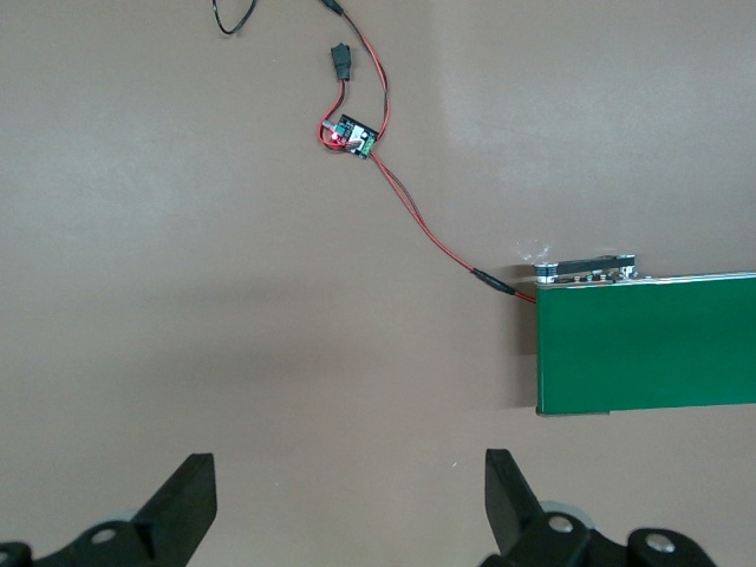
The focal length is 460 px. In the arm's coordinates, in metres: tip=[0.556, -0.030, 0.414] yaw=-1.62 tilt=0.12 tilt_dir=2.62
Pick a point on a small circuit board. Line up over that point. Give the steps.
Small circuit board: at (356, 136)
Where the gripper would land: (392, 272)
Error right in the picture ≈ -0.039 m
Error up in the picture ≈ 0.164 m
Picture right, in the arm's axes = (cos(yaw), sin(yaw)) = (cos(-1.62), sin(-1.62)) = (-0.049, -0.999)
Picture up, in the arm's axes = (-sin(yaw), cos(yaw)) = (0.999, -0.049)
Move = error right × picture right + error up × picture up = -0.039 × (-0.049, -0.999) + 0.164 × (0.999, -0.049) = (0.166, 0.031) m
Target = tip + move = (0.556, -0.030) + (0.166, 0.031) = (0.722, 0.001) m
Length of the move = √(0.166² + 0.031²) = 0.169 m
Lined up to begin with (within 0.02 m)? 0.169 ≥ 0.02, so no
